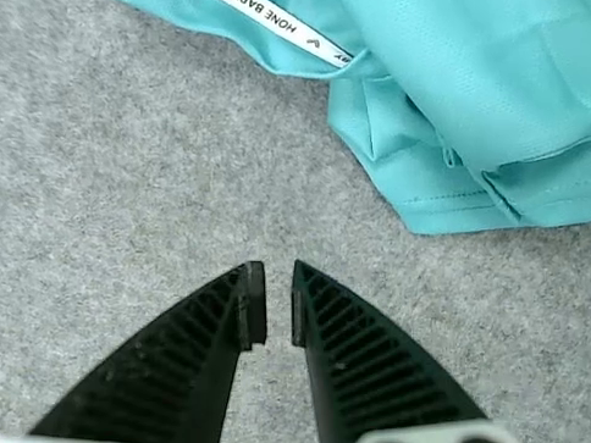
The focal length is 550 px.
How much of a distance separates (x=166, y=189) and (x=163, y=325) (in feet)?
0.51

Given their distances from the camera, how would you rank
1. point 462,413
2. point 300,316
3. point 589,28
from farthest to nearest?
point 589,28, point 300,316, point 462,413

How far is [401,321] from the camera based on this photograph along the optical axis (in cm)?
26.6

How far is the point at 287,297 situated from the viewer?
10.39 inches

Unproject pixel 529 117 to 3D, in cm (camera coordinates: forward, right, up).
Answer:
(17.7, 7.4, 3.3)

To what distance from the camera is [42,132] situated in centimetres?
24.9

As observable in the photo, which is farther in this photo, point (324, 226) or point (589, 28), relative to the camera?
point (324, 226)

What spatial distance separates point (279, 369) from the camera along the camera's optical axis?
0.28m

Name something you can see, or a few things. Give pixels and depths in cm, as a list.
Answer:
- teal shirt (458,60): 17.5 cm

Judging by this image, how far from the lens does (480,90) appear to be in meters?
0.18

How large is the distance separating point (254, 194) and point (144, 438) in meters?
0.18

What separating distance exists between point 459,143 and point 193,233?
0.424 feet

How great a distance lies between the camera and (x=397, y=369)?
0.09 metres

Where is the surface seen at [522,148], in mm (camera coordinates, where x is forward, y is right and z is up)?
(178, 72, 23)

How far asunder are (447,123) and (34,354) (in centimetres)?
22.9

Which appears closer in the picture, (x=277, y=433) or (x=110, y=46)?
(x=110, y=46)

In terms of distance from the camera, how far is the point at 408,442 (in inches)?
2.87

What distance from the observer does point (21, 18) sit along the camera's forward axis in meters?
0.24
